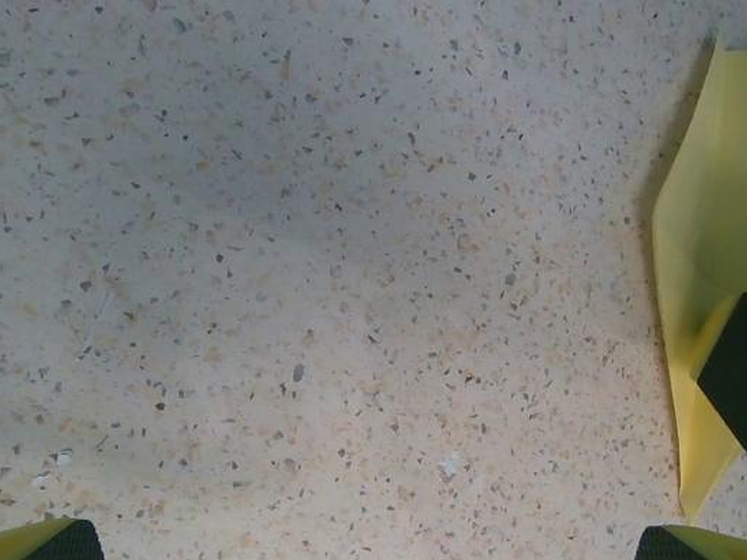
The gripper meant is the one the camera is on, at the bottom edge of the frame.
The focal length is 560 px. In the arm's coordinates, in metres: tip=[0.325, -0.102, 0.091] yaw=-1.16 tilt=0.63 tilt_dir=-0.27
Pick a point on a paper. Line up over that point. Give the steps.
Paper: at (739, 202)
Spot straight below the gripper: (255, 458)
Gap right in the picture ≈ 0.209 m
Gap up in the picture ≈ 0.097 m
Picture right, in the arm's axes = (cos(yaw), sin(yaw)) = (cos(-1.16), sin(-1.16)) = (0.399, -0.917)
Picture up, in the arm's axes = (-sin(yaw), cos(yaw)) = (0.917, 0.399)
Move = gap right × picture right + gap up × picture up = 0.209 × (0.399, -0.917) + 0.097 × (0.917, 0.399) = (0.172, -0.153) m
New position = tip + move = (0.325, -0.102) + (0.172, -0.153) = (0.497, -0.255) m
Distance to move = √(0.172² + (-0.153)²) = 0.230 m
Lined up already (within 0.02 m)? 0.230 ≥ 0.02, so no
